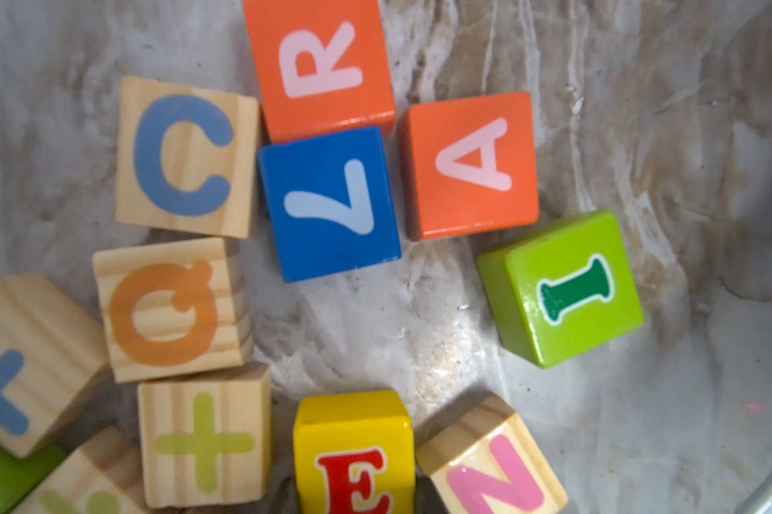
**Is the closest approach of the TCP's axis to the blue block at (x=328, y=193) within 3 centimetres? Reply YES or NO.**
NO

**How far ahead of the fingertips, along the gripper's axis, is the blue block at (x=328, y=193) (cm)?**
2.1 centimetres ahead.

